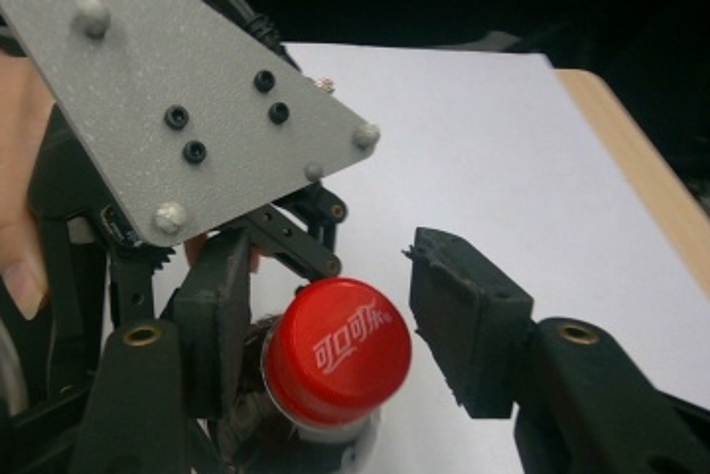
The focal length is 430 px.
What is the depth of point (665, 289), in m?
0.368
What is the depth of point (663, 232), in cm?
42.3
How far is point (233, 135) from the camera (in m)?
0.073
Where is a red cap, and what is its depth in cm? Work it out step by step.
Position in the image: (340, 350)
Opposite edges: (288, 308), (383, 403)
Span in the image = √((383 - 288)² + (403 - 308)²) = 134 px
Real span ≈ 2.5 cm
Depth = focal length · real span / span in the image = 430 · 2.5 / 134 = 8.0 cm
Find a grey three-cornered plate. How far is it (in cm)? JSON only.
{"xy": [182, 109], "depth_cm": 6.8}
